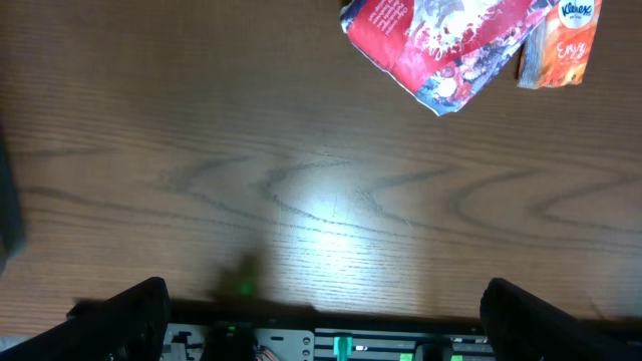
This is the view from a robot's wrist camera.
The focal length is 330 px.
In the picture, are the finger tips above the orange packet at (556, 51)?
no

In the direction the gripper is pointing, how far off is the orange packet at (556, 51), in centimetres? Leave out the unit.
21.9

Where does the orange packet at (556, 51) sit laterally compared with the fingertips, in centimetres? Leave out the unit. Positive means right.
19.5

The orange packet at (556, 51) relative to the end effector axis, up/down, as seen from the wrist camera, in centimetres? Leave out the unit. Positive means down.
-5.1

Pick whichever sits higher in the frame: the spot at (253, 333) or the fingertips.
the fingertips

